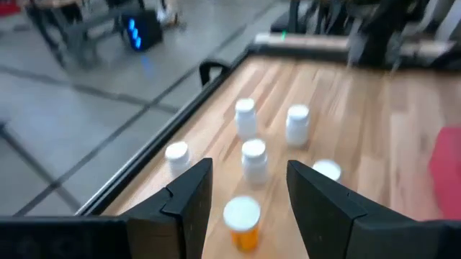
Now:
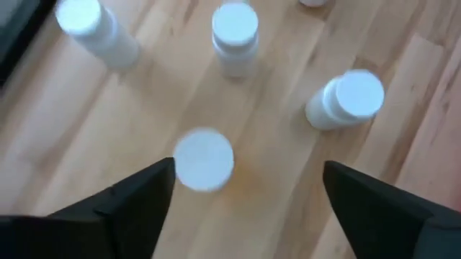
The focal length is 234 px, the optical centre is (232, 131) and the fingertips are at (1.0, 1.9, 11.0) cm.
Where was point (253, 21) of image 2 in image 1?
[263, 146]
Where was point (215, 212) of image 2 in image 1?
out of view
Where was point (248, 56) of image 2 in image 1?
[262, 165]
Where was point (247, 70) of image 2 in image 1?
[263, 178]
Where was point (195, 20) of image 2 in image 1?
[230, 158]
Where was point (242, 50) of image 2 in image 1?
[257, 160]
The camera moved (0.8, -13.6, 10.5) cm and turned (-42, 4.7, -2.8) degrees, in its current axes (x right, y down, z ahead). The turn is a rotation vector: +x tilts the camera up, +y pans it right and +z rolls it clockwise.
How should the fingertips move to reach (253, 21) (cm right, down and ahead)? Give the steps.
In image 1: (263, 146)
Lens distortion: small
Corrected for the turn = (263, 146) rotated by (42, -4.7, 2.8) degrees = (252, -52)
Shift in y = -52 - 21 = -73 px
Pixels from centre = -52 - 131 = -183 px
Depth = (focal length · move down - pixels from centre · move ahead) / shift = (234 · (-13.6) - (-183) · 10.5) / (-73) = (-3182.4 - (-1921.5)) / (-73) = -1260.9 / (-73) = 17.3 cm
Right of the camera = (x - centre x) · depth / focal length = (253 - 232) · 17.3 / 234 = 1.6 cm
Down from the camera = (y - centre y) · depth / focal length = (21 - 131) · 17.3 / 234 = -8.1 cm
From the fingertips = (right, down, depth) - fingertips = (1.6, -8.1, 17.3) - (1.0, 1.9, 11.0) = (0.6, -10.0, 6.3) cm
Between the fingers? no
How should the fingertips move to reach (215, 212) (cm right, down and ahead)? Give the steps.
In image 1: out of view, so can't triangulate
Depth by eye ≈ 22.9 cm
Right of the camera = (x - centre x) · depth / focal length = (215 - 232) · 22.9 / 234 = -1.7 cm
Down from the camera = (y - centre y) · depth / focal length = (212 - 131) · 22.9 / 234 = 7.9 cm
From the fingertips = (right, down, depth) - fingertips = (-1.7, 7.9, 22.9) - (1.0, 1.9, 11.0) = (-2.7, 6.0, 11.9) cm
Between the fingers? no
